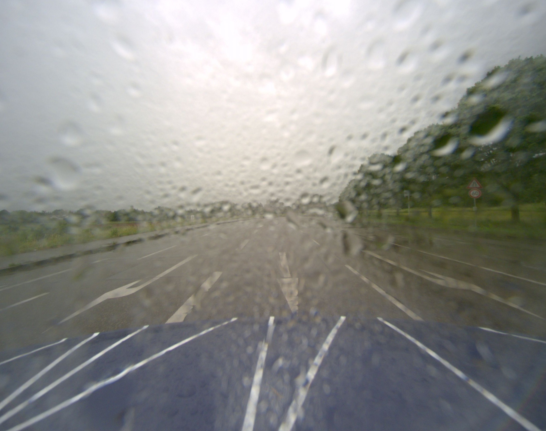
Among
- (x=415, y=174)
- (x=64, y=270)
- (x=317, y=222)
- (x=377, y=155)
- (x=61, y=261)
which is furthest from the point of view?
(x=377, y=155)

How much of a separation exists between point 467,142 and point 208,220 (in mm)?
28949

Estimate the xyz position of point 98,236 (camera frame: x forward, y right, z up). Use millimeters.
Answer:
(14045, -11591, -1400)

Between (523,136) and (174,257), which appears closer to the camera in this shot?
(174,257)

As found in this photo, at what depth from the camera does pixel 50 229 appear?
39819mm

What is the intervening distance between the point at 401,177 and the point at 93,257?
3164cm

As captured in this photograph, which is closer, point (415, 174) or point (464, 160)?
point (464, 160)

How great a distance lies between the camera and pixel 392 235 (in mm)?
13360

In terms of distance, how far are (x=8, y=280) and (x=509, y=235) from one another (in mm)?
20156

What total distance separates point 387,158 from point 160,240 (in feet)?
120

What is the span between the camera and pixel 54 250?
9.75 m

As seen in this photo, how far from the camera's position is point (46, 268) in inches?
293

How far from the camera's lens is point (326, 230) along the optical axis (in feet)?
53.4

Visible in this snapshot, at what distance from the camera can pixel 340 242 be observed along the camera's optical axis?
10387 mm

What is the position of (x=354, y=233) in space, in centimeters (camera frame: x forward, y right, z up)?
(1427, 556, -124)

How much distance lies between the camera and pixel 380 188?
3354 cm

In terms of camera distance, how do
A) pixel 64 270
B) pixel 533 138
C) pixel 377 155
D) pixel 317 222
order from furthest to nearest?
pixel 377 155
pixel 317 222
pixel 533 138
pixel 64 270

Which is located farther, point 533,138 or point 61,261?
point 533,138

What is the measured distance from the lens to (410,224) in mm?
18849

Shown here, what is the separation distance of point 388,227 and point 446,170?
7.77 m

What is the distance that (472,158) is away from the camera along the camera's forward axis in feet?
49.3

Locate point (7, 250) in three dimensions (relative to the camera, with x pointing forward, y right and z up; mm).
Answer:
(9104, -11479, -1511)

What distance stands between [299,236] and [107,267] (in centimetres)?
946
